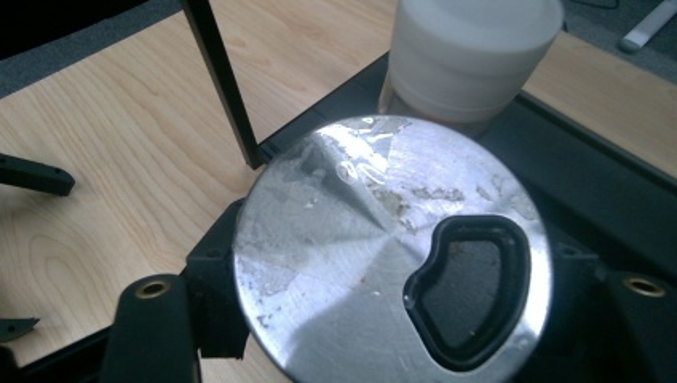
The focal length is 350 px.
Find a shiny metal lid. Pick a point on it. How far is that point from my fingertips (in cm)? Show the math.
Where the fingertips would meet: at (365, 212), depth ≈ 11.2 cm
Shiny metal lid: at (352, 200), depth ≈ 7.2 cm
Ahead = object depth − fingertip depth = 7.2 − 11.2 = -4.0 cm
Right of the fingertips ≈ -0.6 cm
Down from the fingertips ≈ -0.5 cm
Distance = √(ahead² + right² + down²) = √((-4.0)² + (-0.6)² + (-0.5)²) = 4.1 cm
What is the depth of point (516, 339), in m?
0.063
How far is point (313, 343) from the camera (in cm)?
6.2
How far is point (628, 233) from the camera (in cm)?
22.8
